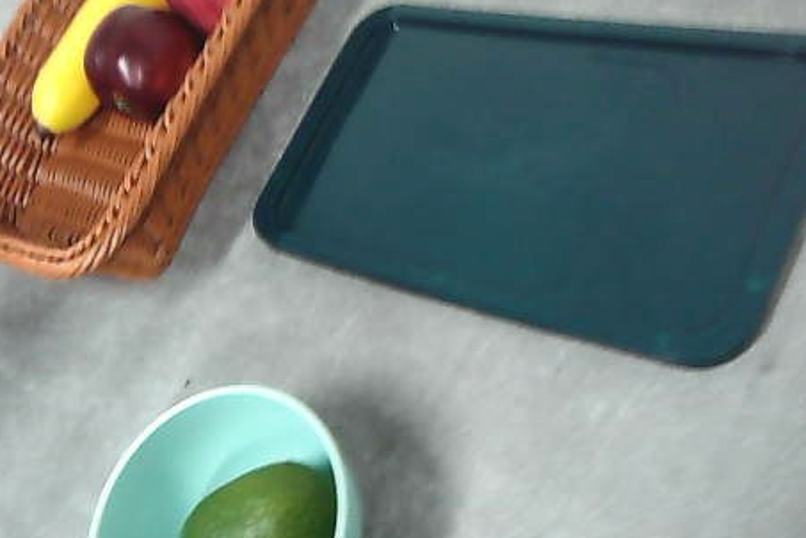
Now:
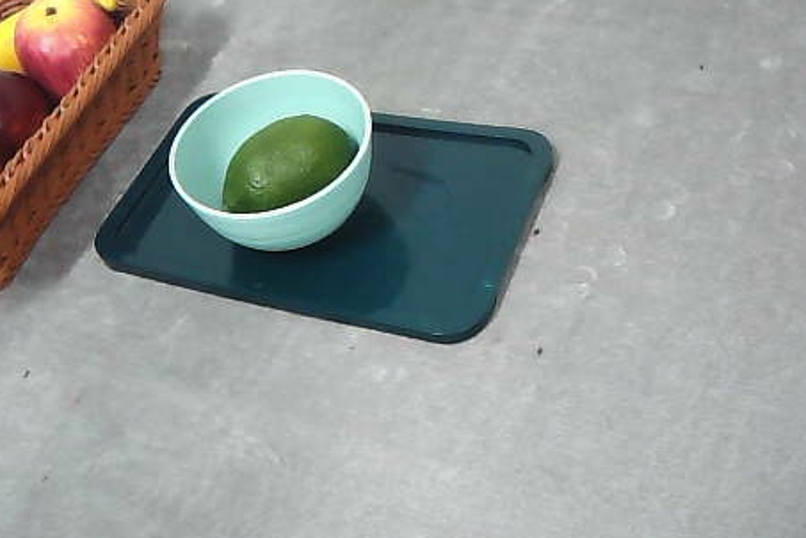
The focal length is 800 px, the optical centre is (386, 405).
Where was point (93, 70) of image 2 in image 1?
[239, 0]
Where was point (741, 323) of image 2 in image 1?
out of view
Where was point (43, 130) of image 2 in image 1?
[186, 88]
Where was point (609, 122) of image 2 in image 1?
out of view
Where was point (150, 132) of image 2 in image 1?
[312, 64]
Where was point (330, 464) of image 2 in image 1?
[529, 533]
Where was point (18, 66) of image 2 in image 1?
[160, 0]
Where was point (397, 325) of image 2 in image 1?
[621, 340]
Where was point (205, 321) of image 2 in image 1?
[377, 323]
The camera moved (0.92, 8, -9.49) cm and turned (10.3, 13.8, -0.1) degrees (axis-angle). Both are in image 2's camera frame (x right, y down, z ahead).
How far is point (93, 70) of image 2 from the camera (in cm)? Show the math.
In image 1: (239, 0)
Lens distortion: small
Without the rotation = (239, 0) rotated by (-10.3, -13.8, 0.1) degrees = (46, 145)
Shift in y = 145 - 70 = 75 px
Pixels from centre = 145 - 405 = -260 px
Depth = (focal length * move down - pixels from centre * move ahead) / shift = (800 * 8 - (-260) * (-9.49)) / 75 = (6400 - 2467.4) / 75 = 3932.6 / 75 = 52.4 cm
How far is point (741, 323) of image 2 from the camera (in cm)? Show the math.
In image 1: out of view, so can't triangulate
Depth by eye: about 41.1 cm
